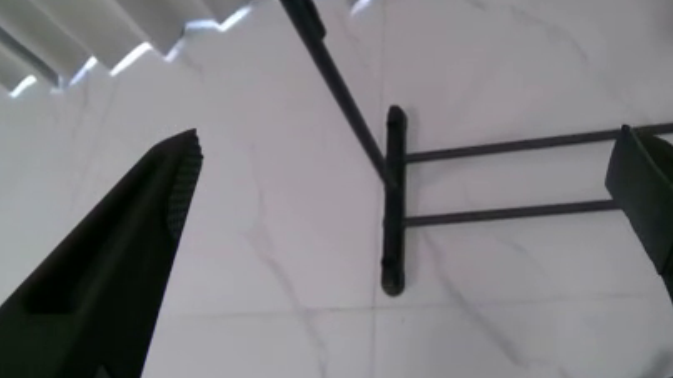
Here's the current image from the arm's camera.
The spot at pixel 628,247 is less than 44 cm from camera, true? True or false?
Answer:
False.
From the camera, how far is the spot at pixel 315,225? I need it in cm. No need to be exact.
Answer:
About 112 cm.
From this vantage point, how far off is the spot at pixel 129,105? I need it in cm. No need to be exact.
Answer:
About 147 cm.
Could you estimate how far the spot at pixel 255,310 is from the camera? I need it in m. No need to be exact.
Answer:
About 1.08 m.
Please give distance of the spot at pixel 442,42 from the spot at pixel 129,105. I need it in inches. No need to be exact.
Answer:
About 33 in.
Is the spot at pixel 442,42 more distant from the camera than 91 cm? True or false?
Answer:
True.
